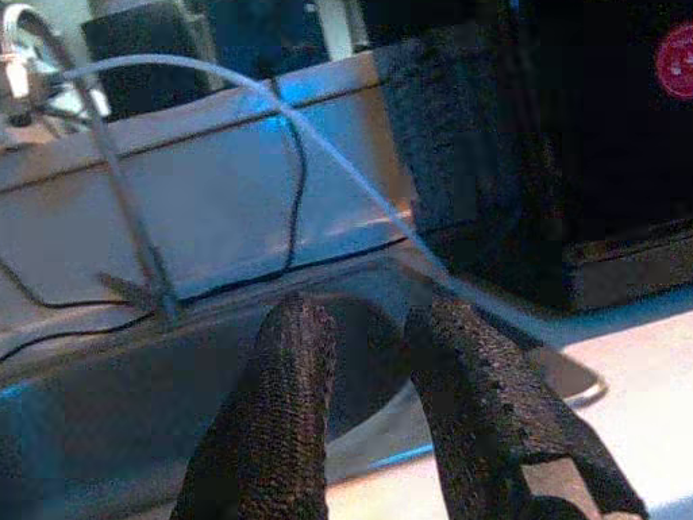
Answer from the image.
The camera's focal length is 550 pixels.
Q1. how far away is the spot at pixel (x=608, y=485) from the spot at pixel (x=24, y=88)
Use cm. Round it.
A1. around 47 cm

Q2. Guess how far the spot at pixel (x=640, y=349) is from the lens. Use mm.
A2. around 284 mm

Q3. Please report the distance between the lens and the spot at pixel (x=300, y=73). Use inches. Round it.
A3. around 24 in

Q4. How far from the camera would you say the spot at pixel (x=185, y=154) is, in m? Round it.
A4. around 0.62 m

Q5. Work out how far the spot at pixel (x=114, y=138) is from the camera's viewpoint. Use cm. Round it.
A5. around 60 cm

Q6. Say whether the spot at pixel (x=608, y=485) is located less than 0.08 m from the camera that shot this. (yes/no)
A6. yes

